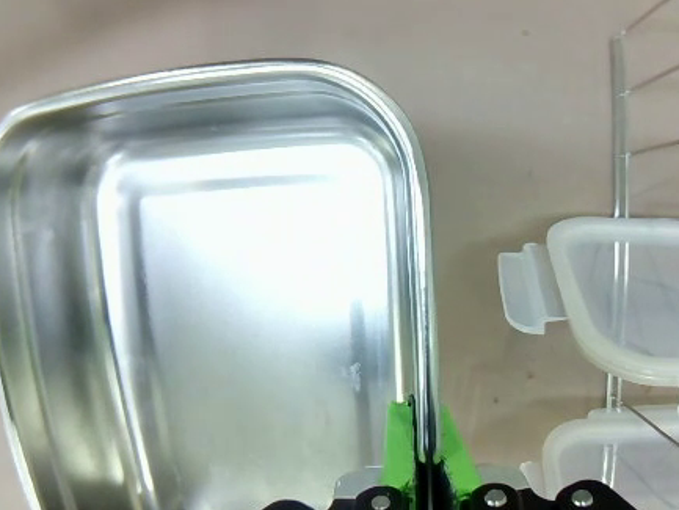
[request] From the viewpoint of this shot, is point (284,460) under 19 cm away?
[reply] No.
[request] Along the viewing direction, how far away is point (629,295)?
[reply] 31.5 cm.
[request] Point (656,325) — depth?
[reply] 31.3 cm.
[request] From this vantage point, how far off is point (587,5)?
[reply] 30.6 cm.
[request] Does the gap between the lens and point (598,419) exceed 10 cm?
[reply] Yes.
